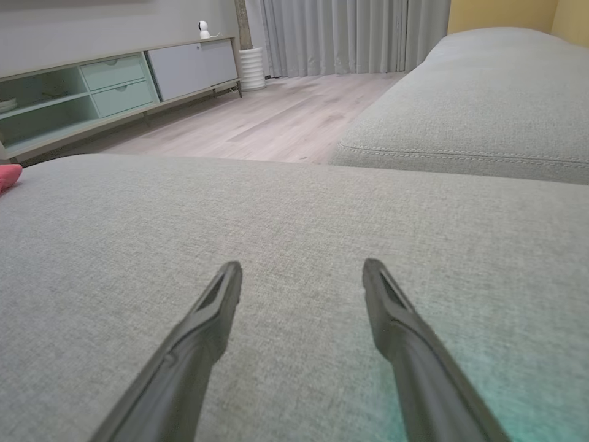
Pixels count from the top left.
Compute the depth of the point at (16, 242) in camera coordinates. Give it in metres. Reply in plain English. Answer: From where the picture was taken, the point at (16, 242) is about 0.202 meters away.
How far is the point at (75, 291) from me, looking through this camera (metres)? Reply in plain English. Answer: As far as I can tell, the point at (75, 291) is 0.145 meters from the camera.
how much behind the point at (519, 335) is the point at (11, 270)
Give it in metres. Reply in plain English. Answer: In this image, the point at (11, 270) is behind the point at (519, 335) by roughly 0.076 meters.
I need to know: is the point at (205, 320) nearer the camera than the point at (195, 46) is? (Y/N) Answer: Y
Estimate the camera's range to the point at (503, 100). Give it in metres. Reply in plain English. Answer: Looking through the camera, the point at (503, 100) is about 0.426 meters away.
